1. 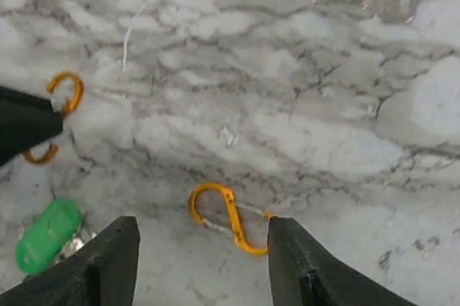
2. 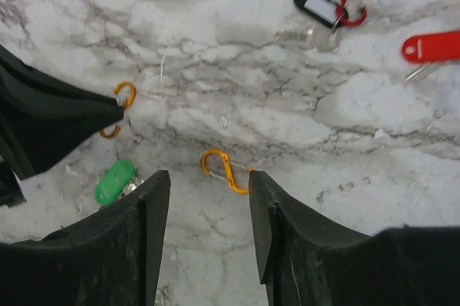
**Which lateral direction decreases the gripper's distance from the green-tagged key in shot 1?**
left

